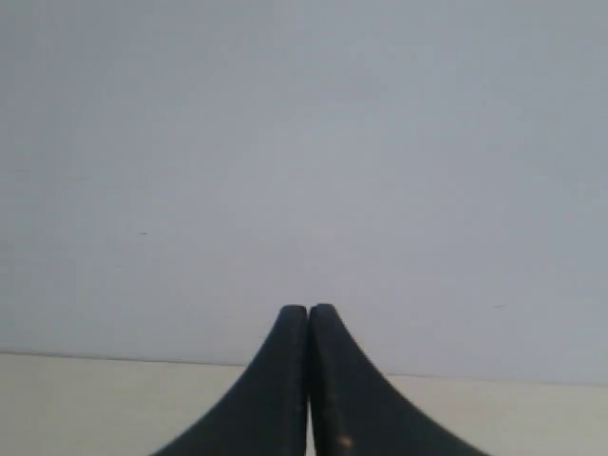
Checking: how far is point column 232, row 232 from point column 533, row 343?
Options: 13 centimetres | 6 centimetres | 29 centimetres | 3 centimetres
29 centimetres

Checking: how far is point column 302, row 75 from point column 593, row 146?
Options: 21 centimetres | 34 centimetres
21 centimetres

Checking: how far is point column 224, row 77 from point column 443, row 411?
Options: 69 centimetres | 35 centimetres
35 centimetres

Point column 302, row 75 and point column 232, row 232: which one is nearer to the camera?
Options: point column 302, row 75 | point column 232, row 232
point column 302, row 75

In this photo, does point column 130, row 320 lie less than 20 centimetres from the point the shot was taken from?
Options: No | Yes
No

camera to point column 593, row 146 distance pls
Options: 49 centimetres | 34 centimetres
34 centimetres

